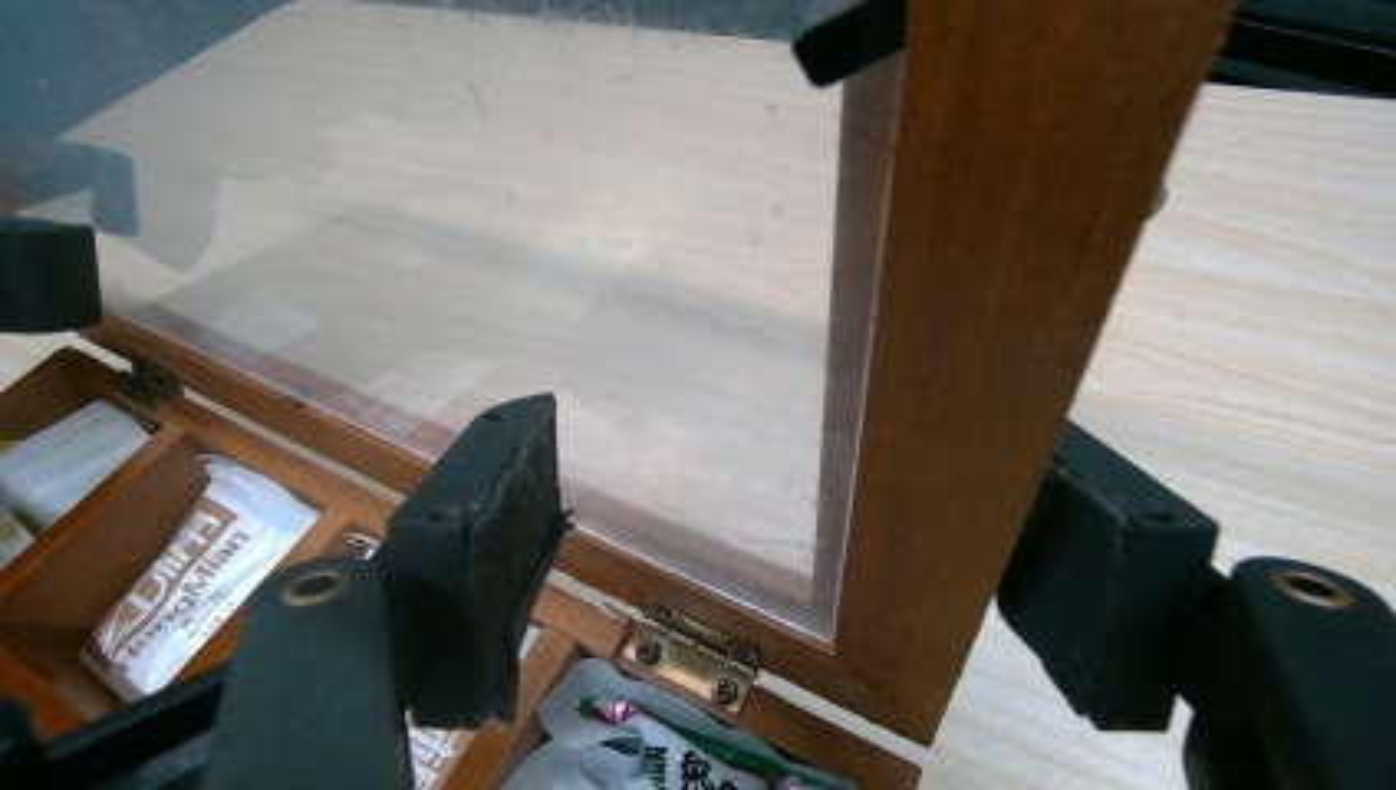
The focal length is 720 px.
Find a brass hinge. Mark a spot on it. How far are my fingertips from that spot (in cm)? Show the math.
Where the fingertips would meet: pixel (752, 449), depth ≈ 11.2 cm
Brass hinge: pixel (679, 650), depth ≈ 13.2 cm
Ahead = object depth − fingertip depth = 13.2 − 11.2 = 2.0 cm
Right of the fingertips ≈ -1.2 cm
Down from the fingertips ≈ 3.8 cm
Straight-line distance = √(ahead² + right² + down²) = √(2.0² + (-1.2)² + 3.8²) = 4.5 cm
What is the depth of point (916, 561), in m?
0.078
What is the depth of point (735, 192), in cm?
6.5
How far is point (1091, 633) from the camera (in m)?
0.071
